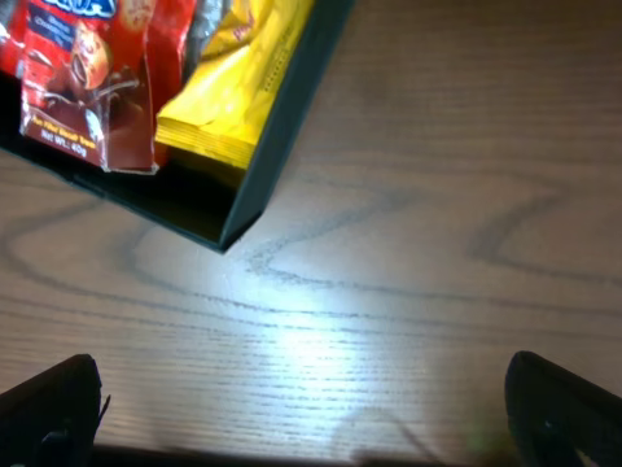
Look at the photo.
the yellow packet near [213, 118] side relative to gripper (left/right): Left.
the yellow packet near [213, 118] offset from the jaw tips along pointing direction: 4.7in.
